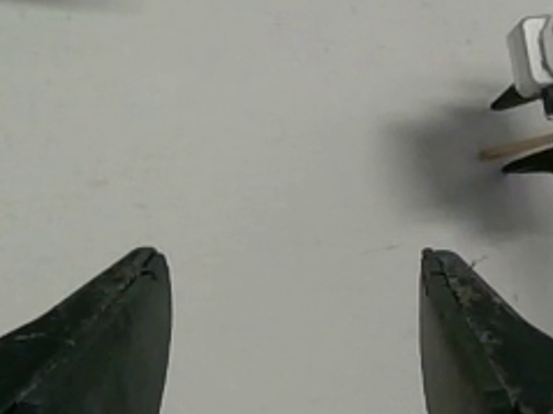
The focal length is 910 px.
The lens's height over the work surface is 35.3 centimetres.
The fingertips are 24.6 centimetres off the work surface.
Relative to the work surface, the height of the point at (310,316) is 0.0 centimetres.
